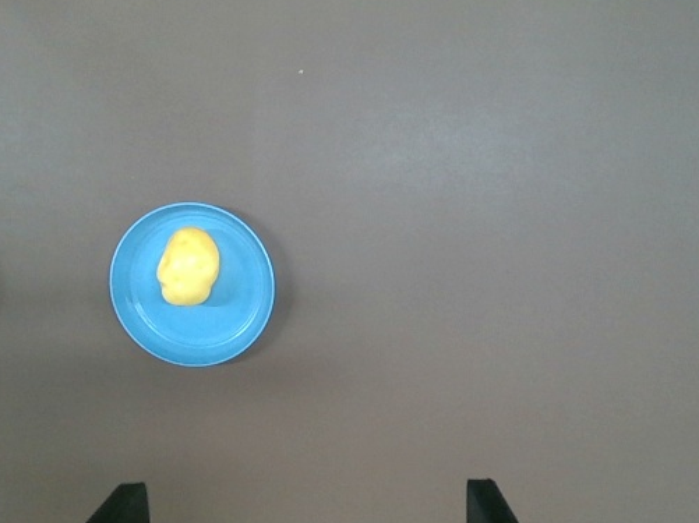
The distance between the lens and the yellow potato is 61.3 centimetres.
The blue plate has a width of 19.7 centimetres.
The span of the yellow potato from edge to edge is 6.7 centimetres.
